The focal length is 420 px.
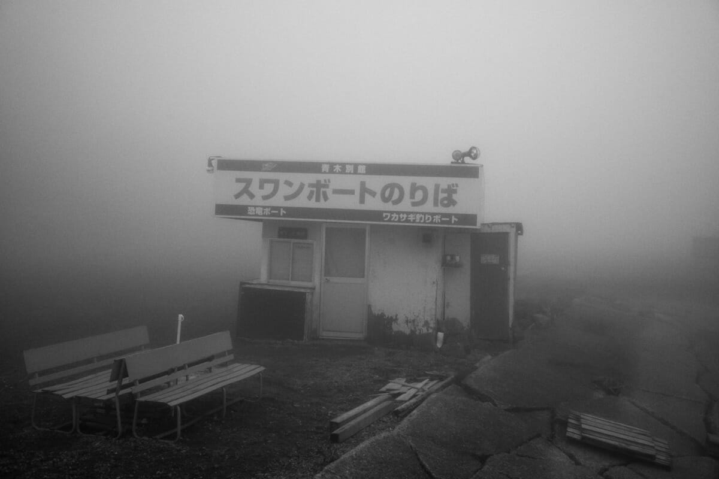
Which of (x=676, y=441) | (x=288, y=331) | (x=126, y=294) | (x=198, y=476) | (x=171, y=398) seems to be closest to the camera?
(x=198, y=476)

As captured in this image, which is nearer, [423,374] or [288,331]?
[423,374]

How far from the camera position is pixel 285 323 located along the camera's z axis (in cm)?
866

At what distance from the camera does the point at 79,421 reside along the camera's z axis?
4363mm

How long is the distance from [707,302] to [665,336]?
8.63 meters

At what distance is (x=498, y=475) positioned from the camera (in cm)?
377

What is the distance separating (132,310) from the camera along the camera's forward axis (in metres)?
12.7

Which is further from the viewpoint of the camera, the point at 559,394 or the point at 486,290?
the point at 486,290

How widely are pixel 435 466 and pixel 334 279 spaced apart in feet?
17.7

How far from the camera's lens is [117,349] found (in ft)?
17.1

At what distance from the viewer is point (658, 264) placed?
38.1m

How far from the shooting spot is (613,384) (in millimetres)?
6590

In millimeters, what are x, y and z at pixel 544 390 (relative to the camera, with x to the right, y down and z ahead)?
(2747, 2239, 6277)

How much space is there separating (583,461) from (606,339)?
6678 mm

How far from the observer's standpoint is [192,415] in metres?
4.78

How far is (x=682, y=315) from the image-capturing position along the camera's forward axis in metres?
13.4

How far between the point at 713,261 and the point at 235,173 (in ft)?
139

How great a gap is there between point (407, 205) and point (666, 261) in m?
45.9

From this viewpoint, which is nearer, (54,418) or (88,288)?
(54,418)

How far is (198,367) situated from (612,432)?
4785 mm

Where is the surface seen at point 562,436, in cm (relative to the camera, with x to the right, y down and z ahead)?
(229, 222, 476)

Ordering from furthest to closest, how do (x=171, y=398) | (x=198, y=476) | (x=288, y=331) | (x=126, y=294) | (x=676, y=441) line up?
(x=126, y=294), (x=288, y=331), (x=676, y=441), (x=171, y=398), (x=198, y=476)

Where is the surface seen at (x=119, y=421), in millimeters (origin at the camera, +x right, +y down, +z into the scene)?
(-2281, 1734, 4016)
